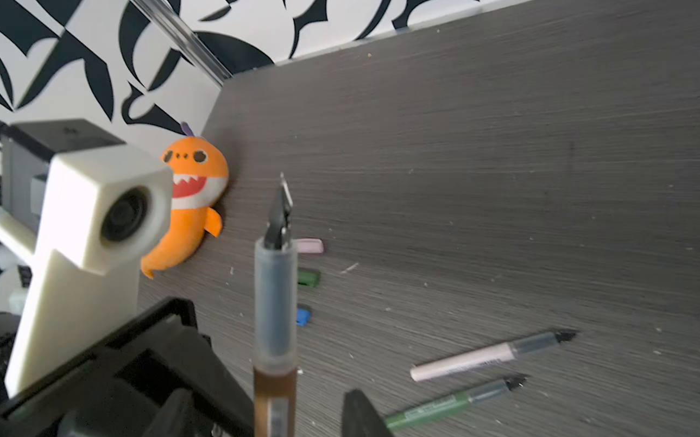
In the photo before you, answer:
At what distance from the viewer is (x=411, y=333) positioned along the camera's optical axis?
363mm

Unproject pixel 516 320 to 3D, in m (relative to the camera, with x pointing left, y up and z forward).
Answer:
(-0.127, -0.076, 0.334)

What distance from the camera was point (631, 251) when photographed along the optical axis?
1.058ft

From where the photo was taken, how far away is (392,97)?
500 millimetres

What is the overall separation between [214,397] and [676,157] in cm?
37.3

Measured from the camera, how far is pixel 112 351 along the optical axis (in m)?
0.12

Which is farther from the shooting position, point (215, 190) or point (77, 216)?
point (215, 190)

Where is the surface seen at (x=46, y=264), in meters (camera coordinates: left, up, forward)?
(0.090, -0.013, 0.093)

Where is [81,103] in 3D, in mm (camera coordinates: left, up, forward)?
(482, 194, 561)

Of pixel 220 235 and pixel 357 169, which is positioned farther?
pixel 220 235

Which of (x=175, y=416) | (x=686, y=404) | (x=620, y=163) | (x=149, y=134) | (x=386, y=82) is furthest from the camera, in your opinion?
(x=149, y=134)

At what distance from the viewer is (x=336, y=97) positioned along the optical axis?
0.56 metres

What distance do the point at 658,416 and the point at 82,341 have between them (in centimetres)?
33.3

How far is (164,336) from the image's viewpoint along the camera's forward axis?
13.4 cm

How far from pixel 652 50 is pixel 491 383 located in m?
0.31

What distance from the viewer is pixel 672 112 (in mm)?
352

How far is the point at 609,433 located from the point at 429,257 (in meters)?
0.16

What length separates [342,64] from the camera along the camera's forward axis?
582 mm

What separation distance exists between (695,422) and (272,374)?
0.29 m

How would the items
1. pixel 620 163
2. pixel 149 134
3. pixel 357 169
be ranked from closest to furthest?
pixel 620 163 → pixel 357 169 → pixel 149 134

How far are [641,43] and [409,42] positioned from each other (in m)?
0.24

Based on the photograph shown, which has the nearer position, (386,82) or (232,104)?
(386,82)

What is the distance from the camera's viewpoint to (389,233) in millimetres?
418
